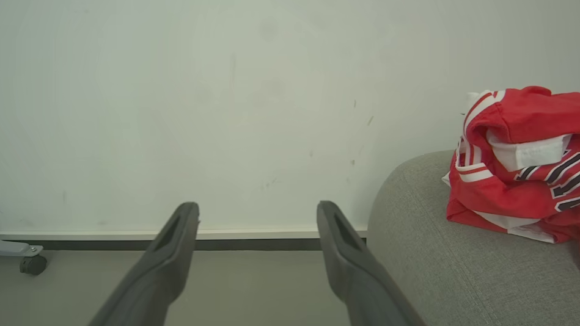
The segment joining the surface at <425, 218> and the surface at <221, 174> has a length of 45.7 centimetres.
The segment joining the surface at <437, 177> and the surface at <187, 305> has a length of 57.3 centimetres.
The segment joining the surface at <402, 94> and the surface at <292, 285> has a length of 47.2 centimetres.
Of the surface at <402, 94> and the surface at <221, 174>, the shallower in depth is the surface at <402, 94>.
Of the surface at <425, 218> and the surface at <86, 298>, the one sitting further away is the surface at <86, 298>.
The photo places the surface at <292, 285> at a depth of 66.9 centimetres.
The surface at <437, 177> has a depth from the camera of 42.9 centimetres.
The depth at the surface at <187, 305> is 62.7 centimetres.
